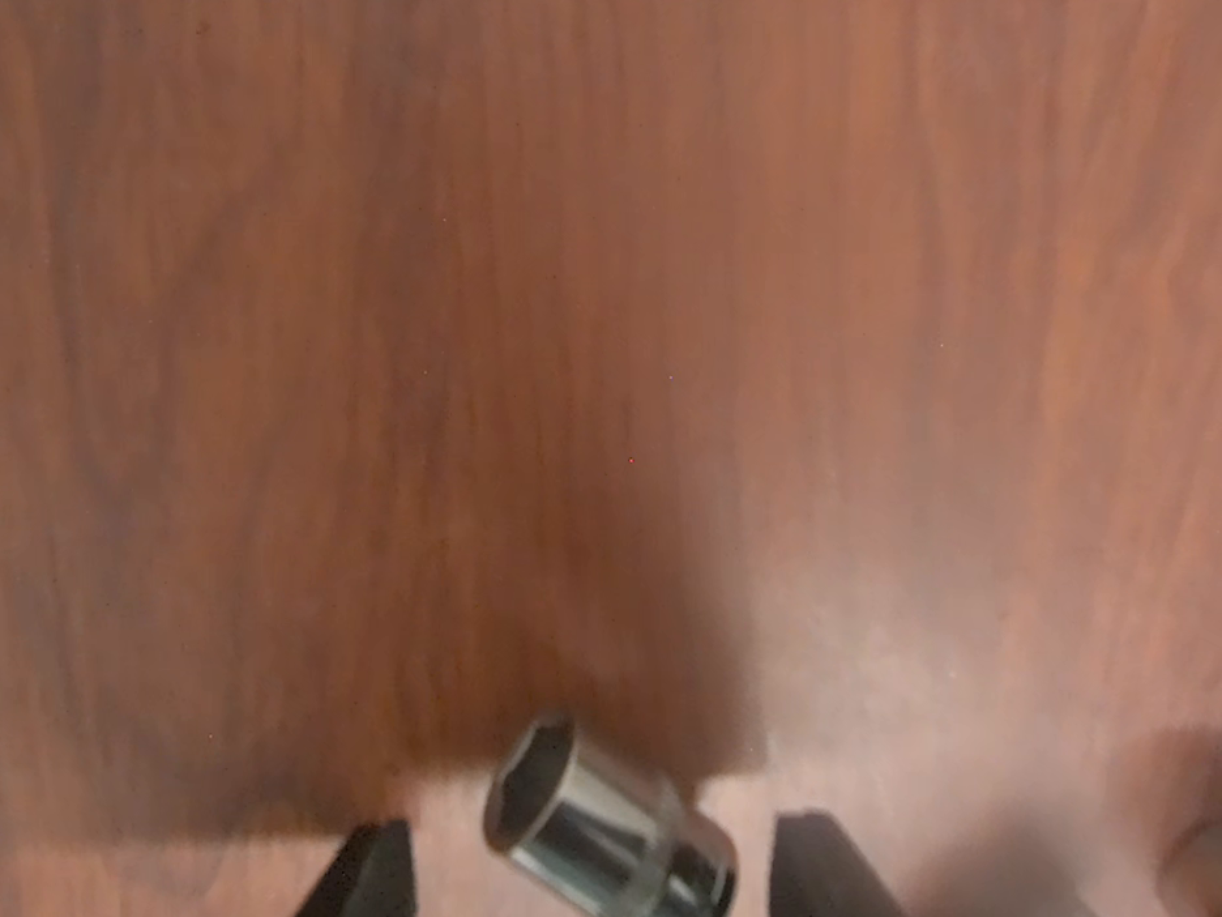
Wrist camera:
[request] In the real world, how long is the smaller socket at pixel (588,819)?
[reply] I'd guess 3 centimeters.
